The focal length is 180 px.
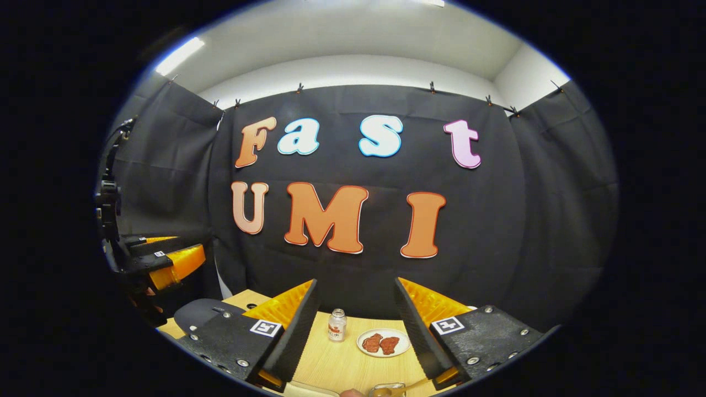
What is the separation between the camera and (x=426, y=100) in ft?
2.296

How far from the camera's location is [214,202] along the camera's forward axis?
2.525 ft

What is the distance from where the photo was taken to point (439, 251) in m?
0.628

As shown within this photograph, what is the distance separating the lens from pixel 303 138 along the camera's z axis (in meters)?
0.752

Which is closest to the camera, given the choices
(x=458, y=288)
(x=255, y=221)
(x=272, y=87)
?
(x=458, y=288)

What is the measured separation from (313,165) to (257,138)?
41.2 cm

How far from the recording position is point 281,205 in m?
0.738

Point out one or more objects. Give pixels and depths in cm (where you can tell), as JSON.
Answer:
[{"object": "small bottle", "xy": [336, 325], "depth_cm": 43.1}, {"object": "plate", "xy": [383, 343]}, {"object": "rice cooker", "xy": [196, 314]}]

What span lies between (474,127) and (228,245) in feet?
4.893

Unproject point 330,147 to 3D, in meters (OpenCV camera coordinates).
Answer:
(-0.102, -0.269, 0.726)

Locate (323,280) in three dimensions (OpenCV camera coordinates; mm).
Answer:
(-136, 390, 699)

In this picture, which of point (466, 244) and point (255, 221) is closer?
point (466, 244)

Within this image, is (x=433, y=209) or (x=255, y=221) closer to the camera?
(x=433, y=209)

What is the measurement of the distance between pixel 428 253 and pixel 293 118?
0.953 meters

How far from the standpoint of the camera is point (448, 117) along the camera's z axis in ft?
2.214

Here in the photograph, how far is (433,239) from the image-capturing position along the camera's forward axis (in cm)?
63.6

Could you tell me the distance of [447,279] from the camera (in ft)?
2.006

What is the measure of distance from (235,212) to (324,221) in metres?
0.507
